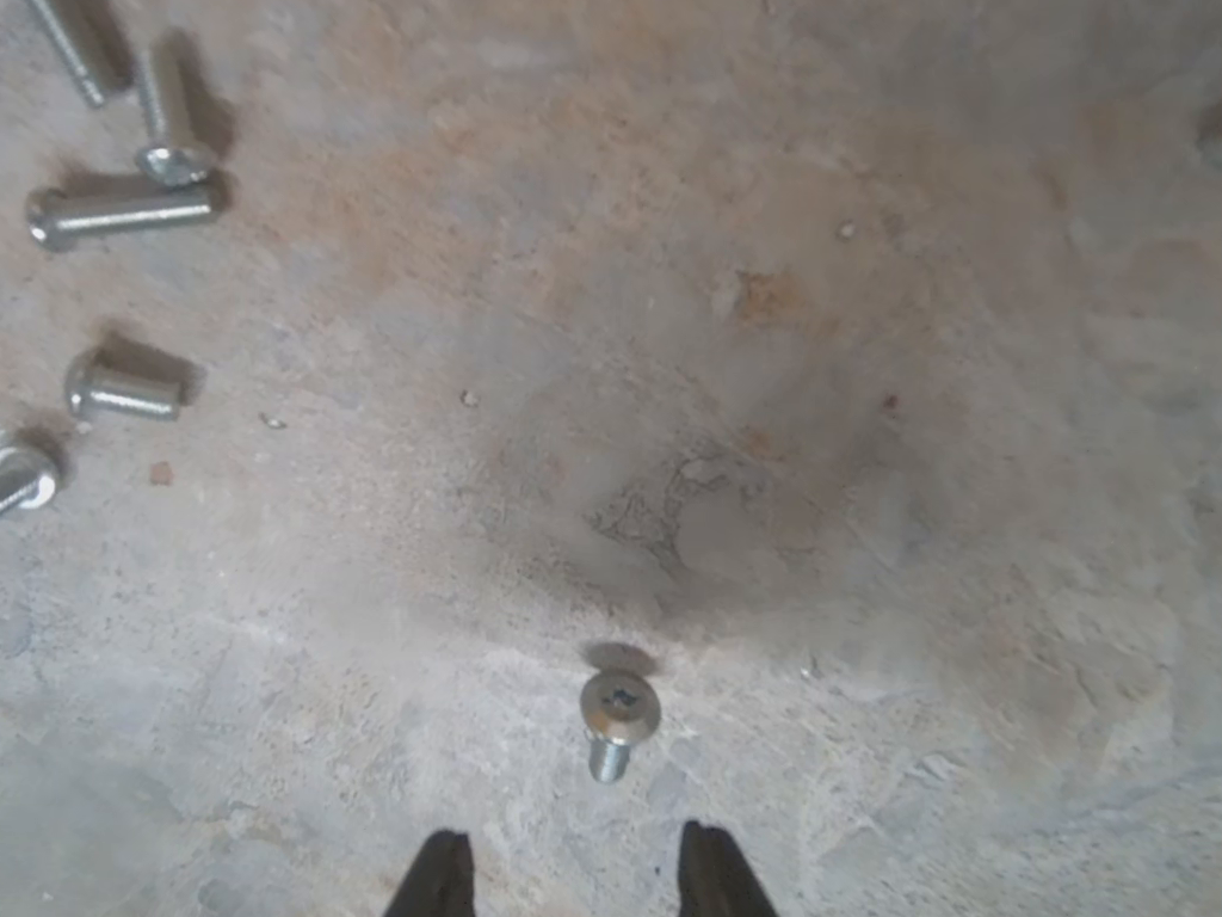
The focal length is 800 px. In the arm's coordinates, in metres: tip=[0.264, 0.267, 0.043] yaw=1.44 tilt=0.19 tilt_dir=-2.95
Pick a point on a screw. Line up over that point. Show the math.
Screw: pixel (613, 700)
Spot straight below the gripper: (593, 702)
Error right in the picture ≈ 0.003 m
Error up in the picture ≈ 0.000 m
Picture right, in the arm's axes = (cos(yaw), sin(yaw)) = (cos(1.44), sin(1.44)) = (0.130, 0.991)
Picture up, in the arm's axes = (-sin(yaw), cos(yaw)) = (-0.991, 0.130)
Move = error right × picture right + error up × picture up = 0.003 × (0.130, 0.991) + 0.000 × (-0.991, 0.130) = (0.000, 0.003) m
Target = tip + move = (0.264, 0.267) + (0.000, 0.003) = (0.264, 0.270) m
Length of the move = √(0.000² + 0.003²) = 0.003 m
Lined up before moving (within 0.02 m)? 0.003 < 0.02, so yes
